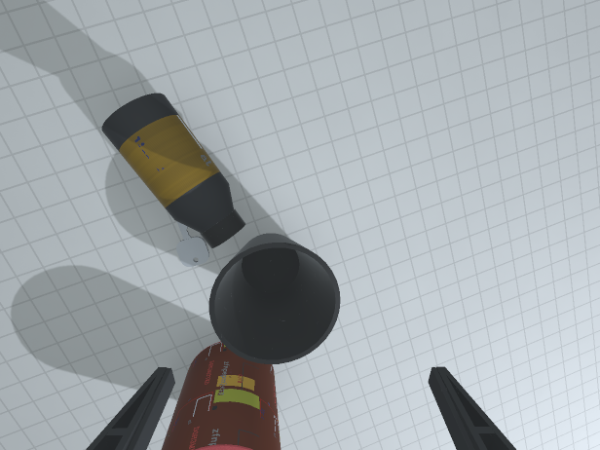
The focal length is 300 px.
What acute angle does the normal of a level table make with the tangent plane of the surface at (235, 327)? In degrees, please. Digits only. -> 8
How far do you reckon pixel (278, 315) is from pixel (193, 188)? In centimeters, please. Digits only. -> 10.7
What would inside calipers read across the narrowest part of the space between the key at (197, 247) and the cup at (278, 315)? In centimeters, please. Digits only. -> 2.2
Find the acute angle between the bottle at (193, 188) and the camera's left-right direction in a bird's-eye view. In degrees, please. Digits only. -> 56
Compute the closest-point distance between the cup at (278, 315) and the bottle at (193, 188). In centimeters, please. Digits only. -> 1.0
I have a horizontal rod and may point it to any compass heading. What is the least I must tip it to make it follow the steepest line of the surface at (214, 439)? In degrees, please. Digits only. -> 90
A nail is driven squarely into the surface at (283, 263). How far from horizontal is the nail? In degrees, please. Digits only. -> 90
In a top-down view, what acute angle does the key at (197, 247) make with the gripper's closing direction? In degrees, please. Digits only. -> 75
